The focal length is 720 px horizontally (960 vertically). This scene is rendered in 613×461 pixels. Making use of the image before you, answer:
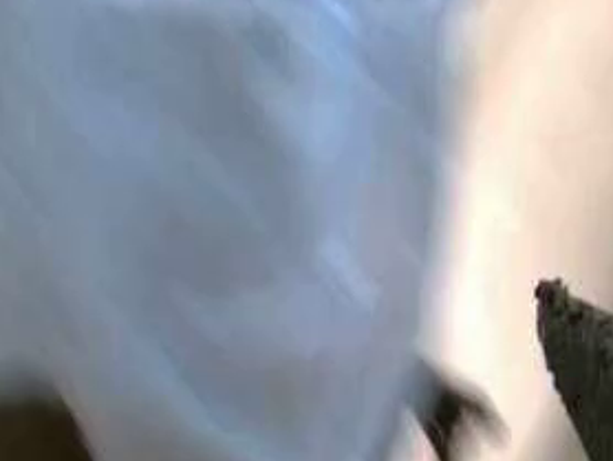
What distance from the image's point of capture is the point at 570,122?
0.560 m

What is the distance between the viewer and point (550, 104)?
1.856 feet

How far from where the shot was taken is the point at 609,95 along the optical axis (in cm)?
54.7

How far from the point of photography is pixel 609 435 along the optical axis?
0.375 feet
